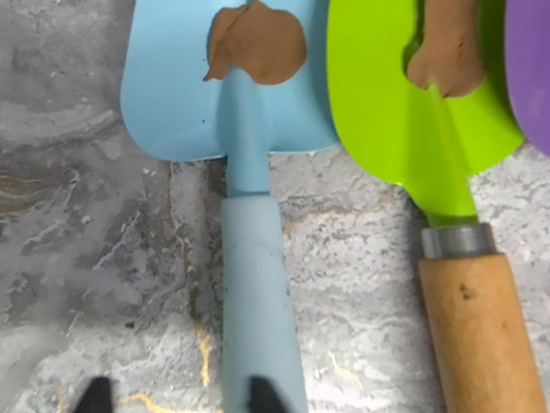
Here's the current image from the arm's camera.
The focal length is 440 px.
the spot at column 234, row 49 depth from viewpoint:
132 mm
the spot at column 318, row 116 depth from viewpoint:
142 mm
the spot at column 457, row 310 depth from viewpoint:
133 mm
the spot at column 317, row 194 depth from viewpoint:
146 mm
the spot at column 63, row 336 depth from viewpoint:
137 mm
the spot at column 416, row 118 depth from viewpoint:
142 mm
